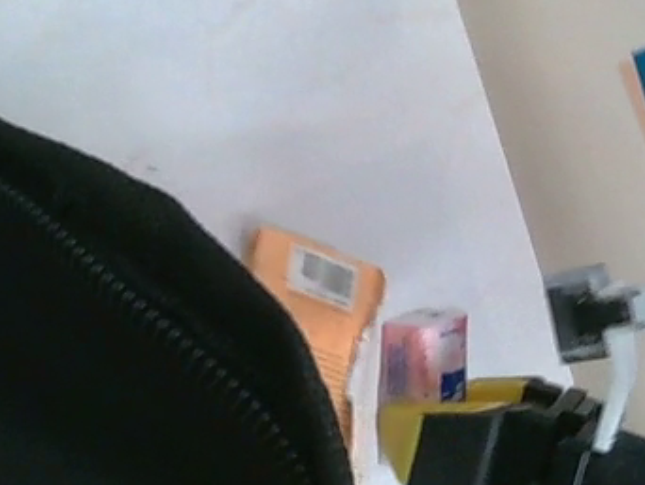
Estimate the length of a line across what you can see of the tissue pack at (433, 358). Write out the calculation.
Physical size ≈ 4.2 cm
Edges: (381, 358), (466, 358)
Apparent size = 466 - 381 = 85 px
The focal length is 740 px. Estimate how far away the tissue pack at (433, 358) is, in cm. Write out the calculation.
Depth = focal length × physical size / apparent size = 740 × 4.2 / 85 = 36.6 cm
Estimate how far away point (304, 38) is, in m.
0.579
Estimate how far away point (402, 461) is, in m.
0.339
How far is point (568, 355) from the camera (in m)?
0.322
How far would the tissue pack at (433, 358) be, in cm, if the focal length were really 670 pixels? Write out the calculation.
Depth = focal length × physical size / apparent size = 670 × 4.2 / 85 = 33.1 cm
